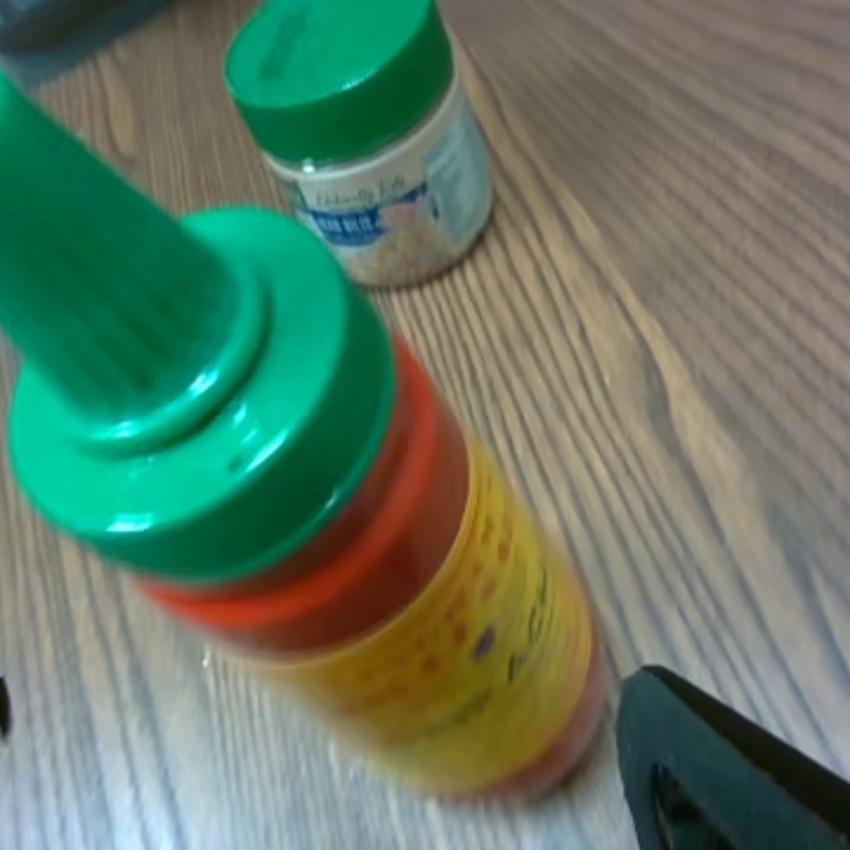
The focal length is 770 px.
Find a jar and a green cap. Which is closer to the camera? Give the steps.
Jar: pixel (345, 90), depth ≈ 20.5 cm
Green cap: pixel (204, 400), depth ≈ 7.1 cm
Depths: 7.1 < 20.5
Answer: green cap
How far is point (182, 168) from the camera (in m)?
0.364
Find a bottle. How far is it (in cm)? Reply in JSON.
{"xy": [242, 447], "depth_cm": 7.1}
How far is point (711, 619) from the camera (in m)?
0.185
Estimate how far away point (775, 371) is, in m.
0.209
